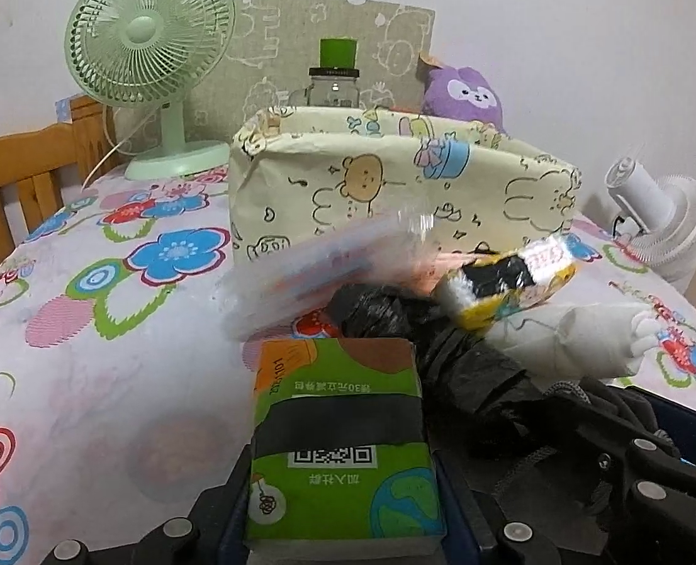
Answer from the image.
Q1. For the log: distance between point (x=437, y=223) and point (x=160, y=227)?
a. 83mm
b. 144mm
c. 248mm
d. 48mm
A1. c

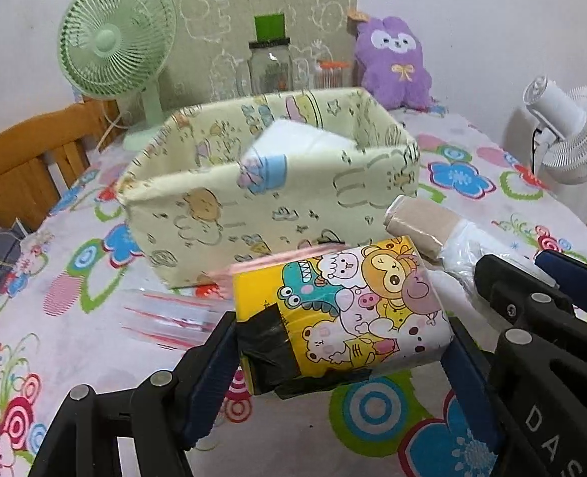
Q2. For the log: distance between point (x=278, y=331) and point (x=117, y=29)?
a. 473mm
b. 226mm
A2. a

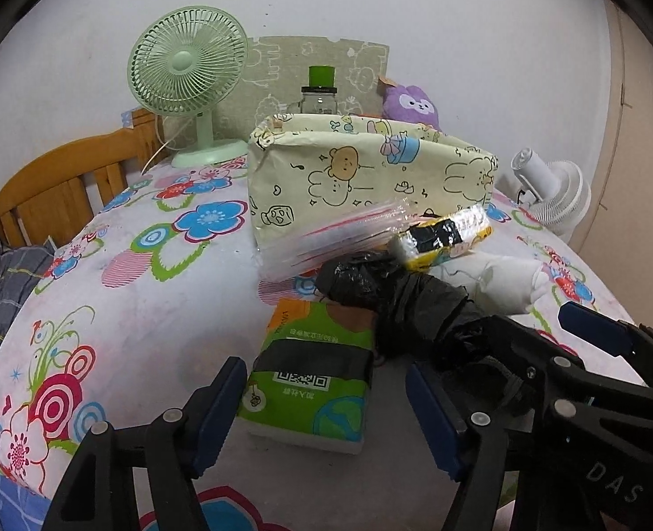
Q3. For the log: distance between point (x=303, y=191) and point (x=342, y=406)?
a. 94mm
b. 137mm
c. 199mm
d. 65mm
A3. b

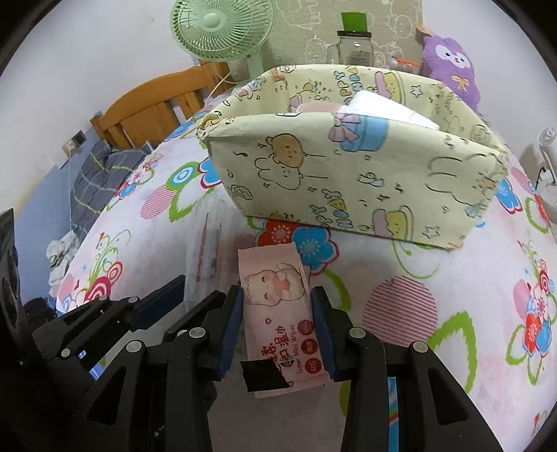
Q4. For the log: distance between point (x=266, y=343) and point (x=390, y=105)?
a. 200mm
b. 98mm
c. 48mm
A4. a

